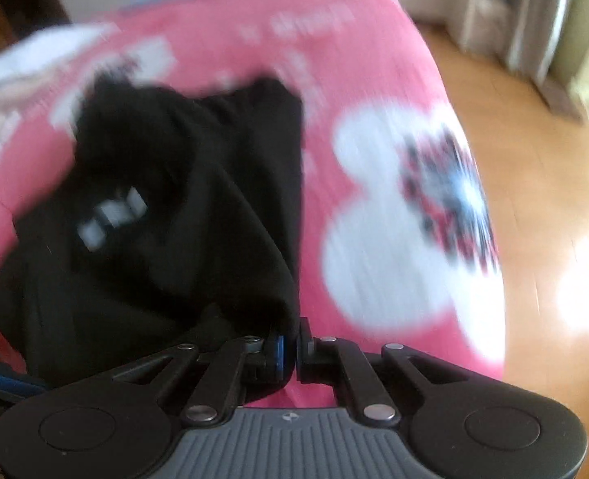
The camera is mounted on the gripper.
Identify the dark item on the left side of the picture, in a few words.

A piece of black cloth

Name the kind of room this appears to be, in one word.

Bedroom

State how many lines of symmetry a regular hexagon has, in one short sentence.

A regular hexagon has six lines of symmetry.

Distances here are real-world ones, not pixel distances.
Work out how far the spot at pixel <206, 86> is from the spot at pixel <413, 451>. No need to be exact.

39 cm

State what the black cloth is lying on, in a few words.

A pink and white floral cover

